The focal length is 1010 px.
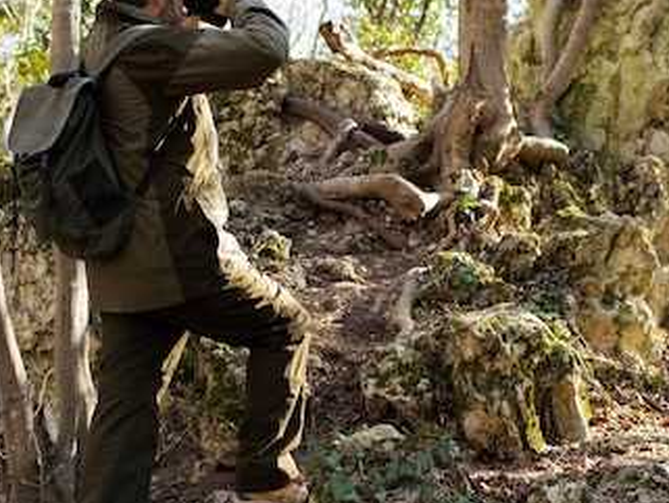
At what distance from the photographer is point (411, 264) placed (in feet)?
24.4

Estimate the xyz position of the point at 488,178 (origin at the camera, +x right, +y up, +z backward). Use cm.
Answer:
(121, 57, -801)

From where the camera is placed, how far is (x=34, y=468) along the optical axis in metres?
5.00

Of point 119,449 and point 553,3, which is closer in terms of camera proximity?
point 119,449

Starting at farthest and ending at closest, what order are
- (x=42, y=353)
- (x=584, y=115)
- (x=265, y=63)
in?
(x=584, y=115)
(x=42, y=353)
(x=265, y=63)

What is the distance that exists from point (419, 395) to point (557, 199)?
383 cm

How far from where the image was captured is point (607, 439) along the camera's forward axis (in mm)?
5401

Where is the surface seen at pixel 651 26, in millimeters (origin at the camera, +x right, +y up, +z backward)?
(3183, 2265, -10311)

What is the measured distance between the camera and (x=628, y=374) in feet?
20.6

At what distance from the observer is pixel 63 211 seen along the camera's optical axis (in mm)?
3795

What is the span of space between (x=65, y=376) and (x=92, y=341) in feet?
3.73

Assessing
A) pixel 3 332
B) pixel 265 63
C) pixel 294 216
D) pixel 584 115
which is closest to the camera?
pixel 265 63

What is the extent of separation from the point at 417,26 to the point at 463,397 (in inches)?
721

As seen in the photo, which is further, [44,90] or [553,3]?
[553,3]

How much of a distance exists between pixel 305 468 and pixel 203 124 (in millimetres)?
1541

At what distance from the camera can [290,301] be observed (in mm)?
4305

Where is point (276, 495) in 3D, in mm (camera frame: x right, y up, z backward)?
(-252, -1049, -4362)

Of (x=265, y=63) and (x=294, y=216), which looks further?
(x=294, y=216)

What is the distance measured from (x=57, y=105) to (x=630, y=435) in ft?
11.4

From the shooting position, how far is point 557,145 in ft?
29.1

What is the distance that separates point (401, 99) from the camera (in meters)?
10.8

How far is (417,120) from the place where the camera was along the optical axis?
35.3 feet

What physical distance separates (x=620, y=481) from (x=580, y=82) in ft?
21.9
